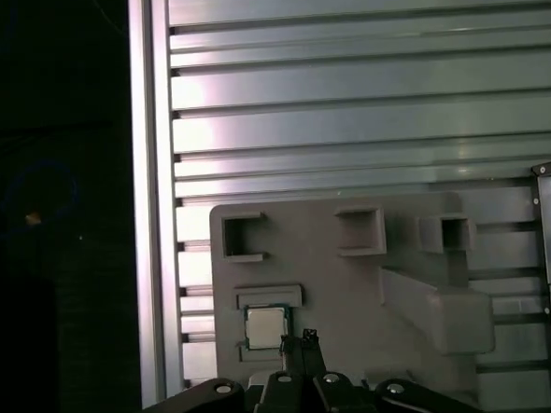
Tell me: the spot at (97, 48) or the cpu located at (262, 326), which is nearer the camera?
The cpu located at (262, 326) is in front.

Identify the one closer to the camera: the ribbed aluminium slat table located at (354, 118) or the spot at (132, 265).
the ribbed aluminium slat table located at (354, 118)

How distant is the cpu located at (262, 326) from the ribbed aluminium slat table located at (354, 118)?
0.197 metres or so.

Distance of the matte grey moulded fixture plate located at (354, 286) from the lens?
Approximately 0.315 metres.

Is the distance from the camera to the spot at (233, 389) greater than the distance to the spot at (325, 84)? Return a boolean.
False

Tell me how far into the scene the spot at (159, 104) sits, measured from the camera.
0.338 metres, roughly.

